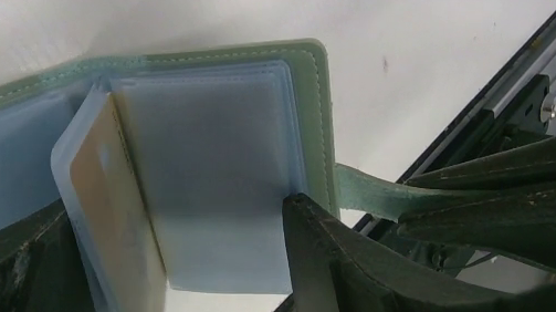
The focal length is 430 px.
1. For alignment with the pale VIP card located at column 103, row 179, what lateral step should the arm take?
Left 27 millimetres.
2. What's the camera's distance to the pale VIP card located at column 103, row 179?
124 millimetres.
